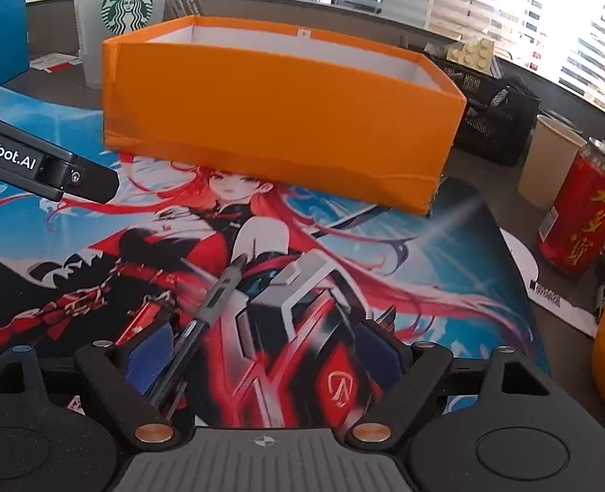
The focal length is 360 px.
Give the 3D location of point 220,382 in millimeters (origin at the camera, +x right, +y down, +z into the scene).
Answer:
(-36, 63, 159)

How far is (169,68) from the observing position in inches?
9.44

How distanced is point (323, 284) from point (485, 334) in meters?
0.109

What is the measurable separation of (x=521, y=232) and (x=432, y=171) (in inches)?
5.22

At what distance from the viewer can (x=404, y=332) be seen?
0.658 ft

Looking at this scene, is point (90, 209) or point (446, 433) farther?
point (90, 209)

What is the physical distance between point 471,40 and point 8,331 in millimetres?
617

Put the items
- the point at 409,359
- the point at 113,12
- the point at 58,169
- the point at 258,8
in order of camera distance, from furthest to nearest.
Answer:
the point at 258,8, the point at 113,12, the point at 58,169, the point at 409,359

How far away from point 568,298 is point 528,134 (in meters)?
0.275

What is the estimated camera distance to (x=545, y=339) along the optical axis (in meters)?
0.212

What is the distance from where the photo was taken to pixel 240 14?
1.627ft

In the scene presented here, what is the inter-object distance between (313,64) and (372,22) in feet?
1.093

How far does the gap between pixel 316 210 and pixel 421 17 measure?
0.395m

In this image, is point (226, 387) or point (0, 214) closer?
point (226, 387)

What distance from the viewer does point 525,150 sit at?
0.462m

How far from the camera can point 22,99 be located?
34.5cm

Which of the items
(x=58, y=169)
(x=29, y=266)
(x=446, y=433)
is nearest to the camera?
(x=446, y=433)

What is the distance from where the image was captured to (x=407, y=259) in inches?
9.87

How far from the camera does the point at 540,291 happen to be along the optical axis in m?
0.251

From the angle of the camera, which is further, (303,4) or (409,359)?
(303,4)

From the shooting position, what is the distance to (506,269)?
26.2 centimetres

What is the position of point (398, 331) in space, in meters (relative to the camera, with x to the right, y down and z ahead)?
(0.055, 0.048, 0.200)

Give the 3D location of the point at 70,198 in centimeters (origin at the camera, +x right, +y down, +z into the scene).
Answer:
(-17.3, -3.5, 23.7)
